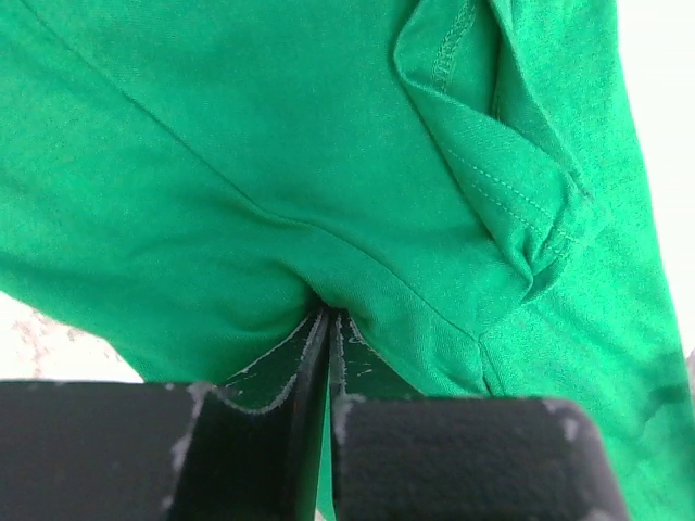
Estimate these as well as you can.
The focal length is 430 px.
From the lens, pixel 451,218 is about 0.150 m away.
The picture puts pixel 286,220 at a depth of 0.132 m.
The estimated distance from pixel 286,220 to pixel 579,166 is 0.107 m.
From the viewpoint of this photo, pixel 530,352 is 0.176 m away.
For pixel 579,166 versus pixel 97,153, the deeper object is pixel 579,166.
The distance from the camera to pixel 651,74 is 0.175 m.
As the crow flies, pixel 417,201 to pixel 97,153 is 0.097 m.
